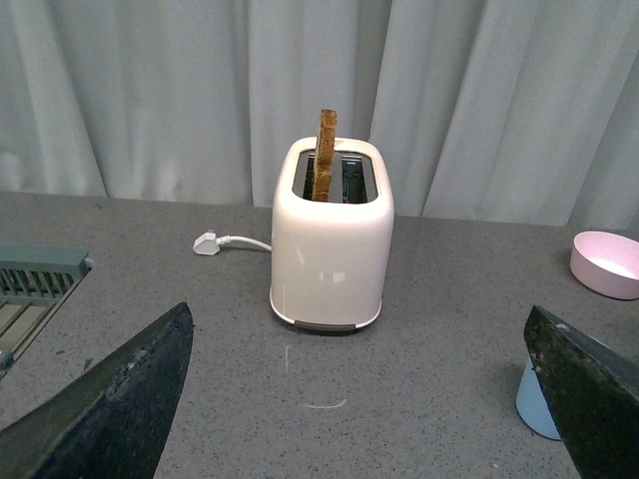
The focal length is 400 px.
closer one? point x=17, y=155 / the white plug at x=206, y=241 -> white plug at x=206, y=241
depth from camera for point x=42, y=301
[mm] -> 570
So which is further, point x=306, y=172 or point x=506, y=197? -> point x=506, y=197
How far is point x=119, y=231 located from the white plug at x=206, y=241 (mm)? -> 163
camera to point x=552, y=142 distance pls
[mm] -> 624
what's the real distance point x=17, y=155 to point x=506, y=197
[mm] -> 844
